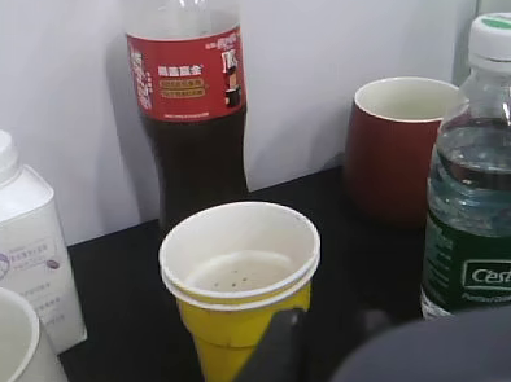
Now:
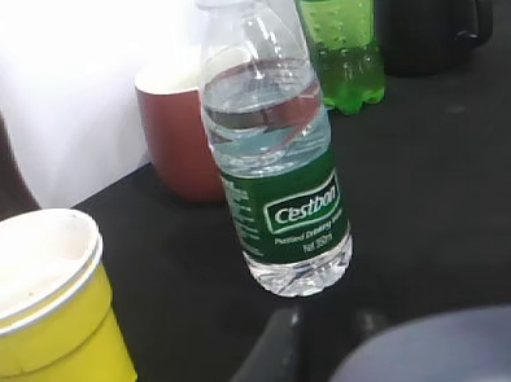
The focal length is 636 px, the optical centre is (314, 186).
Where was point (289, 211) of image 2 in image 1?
[488, 273]
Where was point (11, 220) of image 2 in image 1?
[241, 204]
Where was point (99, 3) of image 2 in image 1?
[340, 15]
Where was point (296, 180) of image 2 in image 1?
[504, 247]
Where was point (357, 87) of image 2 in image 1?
out of view
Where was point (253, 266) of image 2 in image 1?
[427, 307]
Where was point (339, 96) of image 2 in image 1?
out of view
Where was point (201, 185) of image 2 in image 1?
[386, 209]
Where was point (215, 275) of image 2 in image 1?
[384, 300]
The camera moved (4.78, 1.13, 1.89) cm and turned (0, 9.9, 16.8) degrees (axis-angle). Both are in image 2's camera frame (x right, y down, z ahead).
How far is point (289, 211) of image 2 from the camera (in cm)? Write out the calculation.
In image 1: (488, 273)
Lens distortion: small
Corrected for the turn = (488, 273) rotated by (0, -9.9, -16.8) degrees = (393, 234)
Parallax in x = 393 − 289 = 104 px
Pixels from centre = 393 − 314 = 79 px
Depth = (focal length × move right − pixels from centre × move ahead) ÷ parallax = (636 × 4.78 − 79 × 1.89) ÷ 104 = (3040.08 − 149.31) ÷ 104 = 2890.77 ÷ 104 = 27.8 cm
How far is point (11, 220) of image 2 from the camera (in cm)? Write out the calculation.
In image 1: (241, 204)
Lens distortion: small
Corrected for the turn = (241, 204) rotated by (0, -9.9, -16.8) degrees = (137, 242)
Parallax in x = 137 − 11 = 126 px
Pixels from centre = 137 − 314 = -177 px
Depth = (focal length × move right − pixels from centre × move ahead) ÷ parallax = (636 × 4.78 − (-177) × 1.89) ÷ 126 = (3040.08 − (-334.53)) ÷ 126 = 3374.61 ÷ 126 = 26.8 cm
